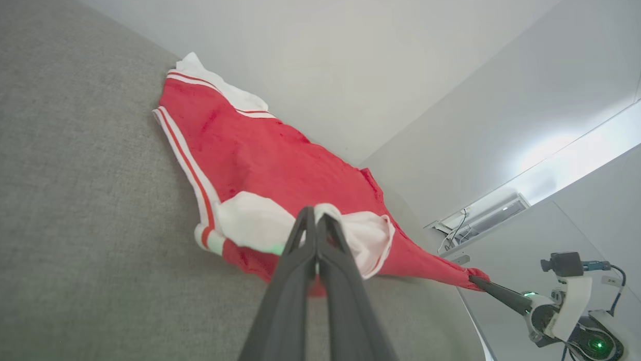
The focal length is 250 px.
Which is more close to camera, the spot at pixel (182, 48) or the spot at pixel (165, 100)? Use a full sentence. Between the spot at pixel (165, 100) and the spot at pixel (182, 48), the nearer to the camera turns out to be the spot at pixel (165, 100).
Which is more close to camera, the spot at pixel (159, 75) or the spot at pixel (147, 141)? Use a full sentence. Between the spot at pixel (147, 141) and the spot at pixel (159, 75), the nearer to the camera turns out to be the spot at pixel (147, 141).
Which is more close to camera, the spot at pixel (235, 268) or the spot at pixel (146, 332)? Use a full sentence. Between the spot at pixel (146, 332) and the spot at pixel (235, 268), the nearer to the camera turns out to be the spot at pixel (146, 332).
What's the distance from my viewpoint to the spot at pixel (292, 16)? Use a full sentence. Looking through the camera, the spot at pixel (292, 16) is about 487 mm away.
